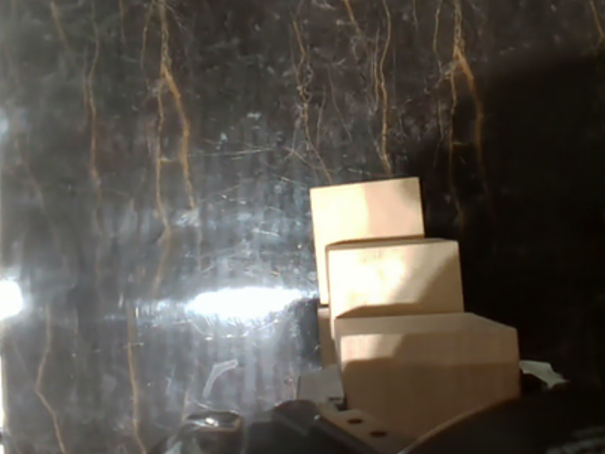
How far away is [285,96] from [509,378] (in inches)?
8.17

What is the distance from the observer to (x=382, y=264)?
0.241 meters

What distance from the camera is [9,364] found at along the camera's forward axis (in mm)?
342

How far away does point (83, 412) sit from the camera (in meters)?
0.339

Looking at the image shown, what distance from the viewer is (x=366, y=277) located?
0.789 feet

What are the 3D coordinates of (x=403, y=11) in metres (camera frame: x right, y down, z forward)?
(0.051, -0.108, 0.342)

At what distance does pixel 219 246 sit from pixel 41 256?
0.090 m

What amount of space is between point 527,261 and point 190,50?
0.653 feet

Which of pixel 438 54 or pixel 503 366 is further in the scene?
pixel 438 54

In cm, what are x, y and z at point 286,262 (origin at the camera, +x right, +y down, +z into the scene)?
(-0.8, 1.8, 33.9)

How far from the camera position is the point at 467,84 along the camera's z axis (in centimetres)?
33.9

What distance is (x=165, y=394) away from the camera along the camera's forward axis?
33.8 centimetres

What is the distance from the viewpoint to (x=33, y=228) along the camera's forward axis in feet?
1.128

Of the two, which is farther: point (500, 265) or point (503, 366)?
point (500, 265)

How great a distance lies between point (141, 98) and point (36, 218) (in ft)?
0.264

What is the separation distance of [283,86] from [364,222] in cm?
9.4

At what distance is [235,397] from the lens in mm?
337

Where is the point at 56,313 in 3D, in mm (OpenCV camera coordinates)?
(-124, 44, 342)

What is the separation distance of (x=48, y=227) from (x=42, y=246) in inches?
0.40

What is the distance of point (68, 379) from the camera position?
34.0cm
